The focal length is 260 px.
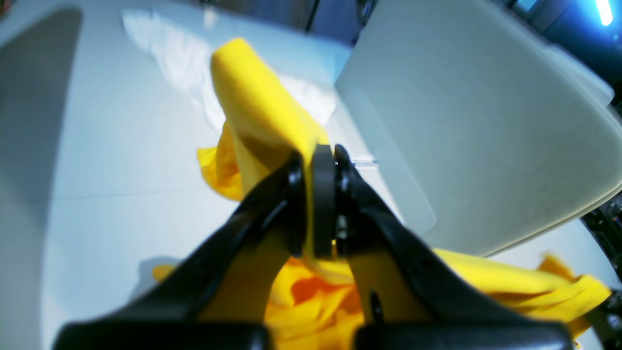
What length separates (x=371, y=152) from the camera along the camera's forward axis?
2.328 ft

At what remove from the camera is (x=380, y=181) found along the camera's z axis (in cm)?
67.4

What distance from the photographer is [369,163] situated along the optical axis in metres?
0.69
